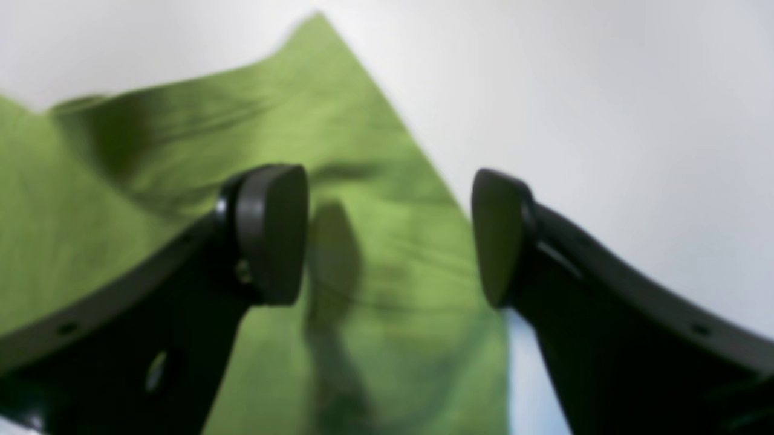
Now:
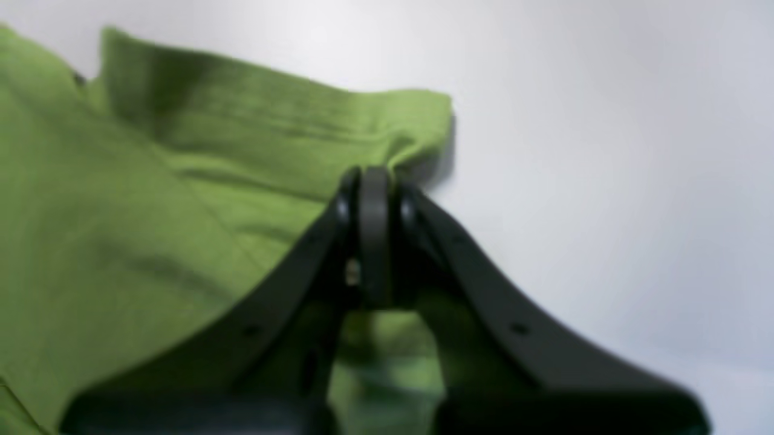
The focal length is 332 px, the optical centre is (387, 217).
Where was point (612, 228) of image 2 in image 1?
[590, 211]
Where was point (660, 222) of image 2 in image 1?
[638, 201]
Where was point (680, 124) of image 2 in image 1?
[649, 102]
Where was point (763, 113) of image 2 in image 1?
[738, 79]
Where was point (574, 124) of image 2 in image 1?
[540, 115]
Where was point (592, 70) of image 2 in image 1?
[552, 61]
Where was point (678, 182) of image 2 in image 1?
[654, 159]
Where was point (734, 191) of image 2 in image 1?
[714, 162]
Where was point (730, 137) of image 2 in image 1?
[705, 108]
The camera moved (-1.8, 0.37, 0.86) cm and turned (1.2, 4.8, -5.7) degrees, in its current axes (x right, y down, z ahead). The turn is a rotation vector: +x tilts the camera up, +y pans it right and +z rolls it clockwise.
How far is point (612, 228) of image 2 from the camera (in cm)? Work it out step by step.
Same point in image 1: (590, 211)
Lens distortion: small
Without the rotation = (590, 211) rotated by (-1.2, -4.8, 5.7) degrees = (553, 236)
Parallax in x = 553 − 612 = -59 px
Pixels from centre = 553 − 387 = 166 px
Depth = (focal length × move right − pixels from centre × move ahead) ÷ parallax = (332 × (-1.8) − 166 × 0.86) ÷ (-59) = (-597.6 − 142.76) ÷ (-59) = -740.36 ÷ (-59) = 12.5 cm
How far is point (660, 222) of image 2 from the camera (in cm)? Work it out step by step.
Same point in image 1: (638, 201)
Lens distortion: small
Without the rotation = (638, 201) rotated by (-1.2, -4.8, 5.7) degrees = (597, 231)
Parallax in x = 597 − 660 = -63 px
Pixels from centre = 597 − 387 = 210 px
Depth = (focal length × move right − pixels from centre × move ahead) ÷ parallax = (332 × (-1.8) − 210 × 0.86) ÷ (-63) = (-597.6 − 180.6) ÷ (-63) = -778.2 ÷ (-63) = 12.4 cm
